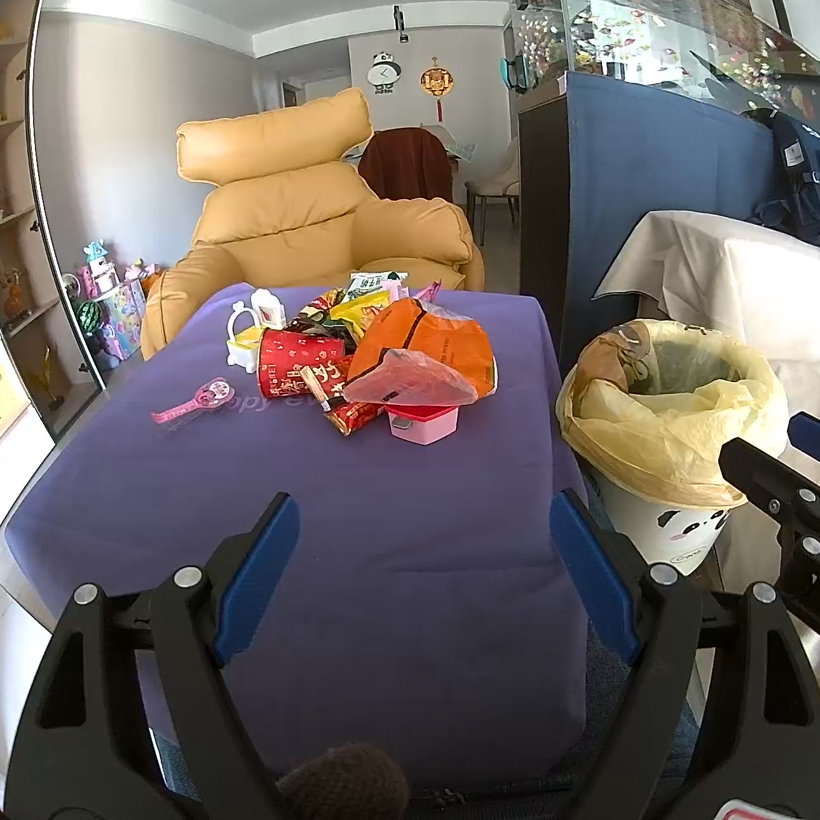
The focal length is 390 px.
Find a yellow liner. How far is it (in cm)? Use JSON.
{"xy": [675, 413], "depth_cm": 29.1}
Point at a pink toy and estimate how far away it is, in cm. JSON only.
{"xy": [199, 402], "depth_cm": 37.2}
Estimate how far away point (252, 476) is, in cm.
30.6
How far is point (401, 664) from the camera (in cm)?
18.4
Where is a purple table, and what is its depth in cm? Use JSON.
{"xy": [363, 534], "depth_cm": 26.1}
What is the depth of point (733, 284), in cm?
41.9
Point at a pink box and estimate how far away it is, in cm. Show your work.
Location: (424, 423)
Opposite edges: (389, 425), (456, 425)
Span in the image = 456 - 389 = 67 px
Physical span ≈ 5.8 cm
Distance = focal length × physical span / span in the image = 390 × 5.8 / 67 = 33.8 cm
